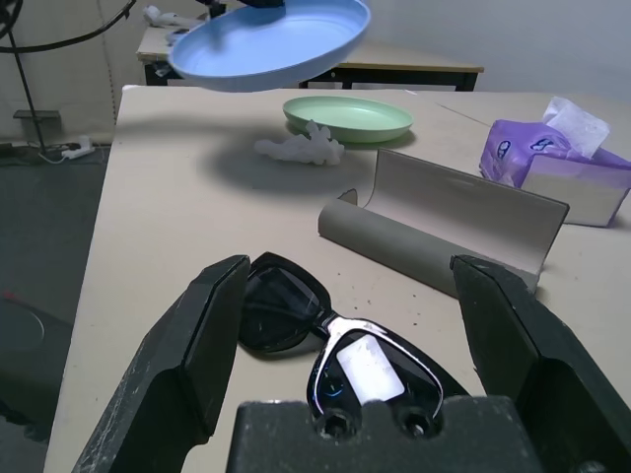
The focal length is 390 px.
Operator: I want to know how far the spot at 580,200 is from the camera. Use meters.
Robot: 0.349 m
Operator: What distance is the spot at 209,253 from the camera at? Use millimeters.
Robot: 260 mm
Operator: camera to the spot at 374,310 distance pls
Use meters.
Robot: 0.231 m
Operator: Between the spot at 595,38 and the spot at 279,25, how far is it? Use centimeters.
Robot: 143.9 cm
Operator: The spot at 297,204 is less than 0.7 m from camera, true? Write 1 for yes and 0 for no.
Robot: 1
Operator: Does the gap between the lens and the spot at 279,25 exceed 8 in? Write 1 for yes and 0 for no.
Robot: 1
